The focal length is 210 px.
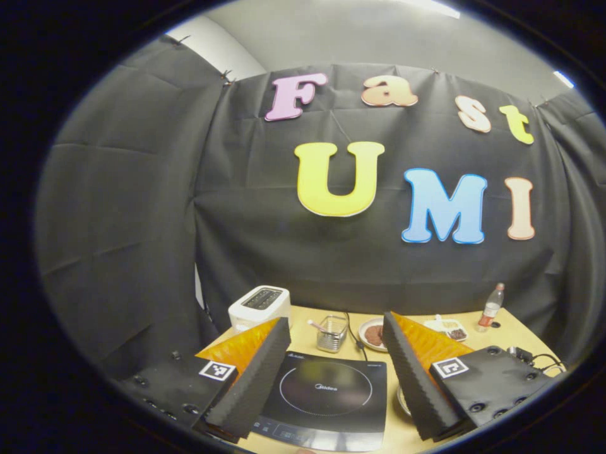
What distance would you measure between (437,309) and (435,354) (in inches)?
34.02

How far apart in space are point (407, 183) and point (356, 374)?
29.22 inches

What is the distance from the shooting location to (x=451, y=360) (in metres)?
0.055

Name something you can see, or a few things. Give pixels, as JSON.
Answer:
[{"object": "induction cooktop", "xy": [325, 398]}]

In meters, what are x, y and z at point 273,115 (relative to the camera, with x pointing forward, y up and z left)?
(0.844, 0.616, 0.166)

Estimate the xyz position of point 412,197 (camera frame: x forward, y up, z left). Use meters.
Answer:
(0.675, 0.132, -0.410)

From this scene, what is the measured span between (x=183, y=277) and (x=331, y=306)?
696mm

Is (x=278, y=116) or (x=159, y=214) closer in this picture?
(x=159, y=214)

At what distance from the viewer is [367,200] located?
722 mm

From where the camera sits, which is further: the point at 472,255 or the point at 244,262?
the point at 244,262

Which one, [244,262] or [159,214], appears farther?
[244,262]

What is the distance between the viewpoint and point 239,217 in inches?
34.78

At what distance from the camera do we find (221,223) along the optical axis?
914 mm

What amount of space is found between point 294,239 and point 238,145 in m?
0.584

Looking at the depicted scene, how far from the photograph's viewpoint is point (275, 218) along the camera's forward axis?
0.834m

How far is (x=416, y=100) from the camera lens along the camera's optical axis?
643 mm

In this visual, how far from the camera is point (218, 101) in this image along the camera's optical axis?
0.866 metres

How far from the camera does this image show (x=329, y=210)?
2.506 feet
